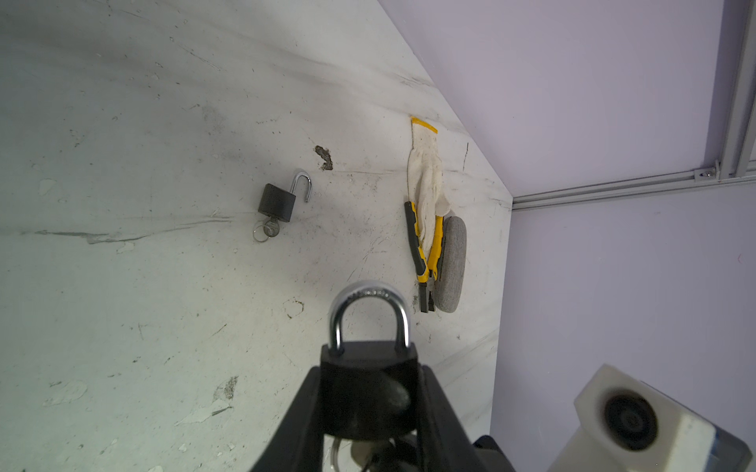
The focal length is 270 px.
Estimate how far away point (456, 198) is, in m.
0.544
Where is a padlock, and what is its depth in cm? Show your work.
Position in the image: (368, 371)
Edges: (320, 360), (417, 360)
Span in pixels = 417 − 320 = 97 px
Physical span ≈ 3.1 cm
Depth = focal length × physical span ÷ span in pixels = 270 × 3.1 ÷ 97 = 8.6 cm
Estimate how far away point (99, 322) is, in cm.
18.8
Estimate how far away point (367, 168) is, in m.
0.377
